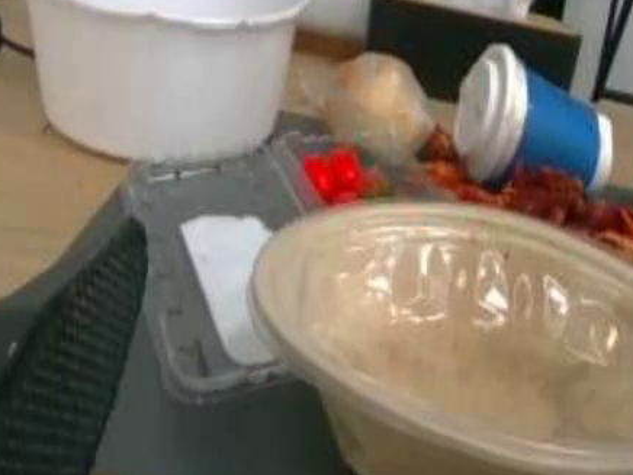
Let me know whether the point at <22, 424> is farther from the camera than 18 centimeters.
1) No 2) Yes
1) No
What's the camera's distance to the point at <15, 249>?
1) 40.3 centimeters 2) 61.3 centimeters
1) 40.3 centimeters
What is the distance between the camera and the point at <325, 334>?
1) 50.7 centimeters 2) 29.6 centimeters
2) 29.6 centimeters
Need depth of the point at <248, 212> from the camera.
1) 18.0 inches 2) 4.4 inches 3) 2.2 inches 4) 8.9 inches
1) 18.0 inches
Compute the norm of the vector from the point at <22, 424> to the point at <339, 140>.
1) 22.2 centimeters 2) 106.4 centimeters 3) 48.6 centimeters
3) 48.6 centimeters
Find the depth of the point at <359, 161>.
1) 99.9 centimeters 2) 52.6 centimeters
2) 52.6 centimeters
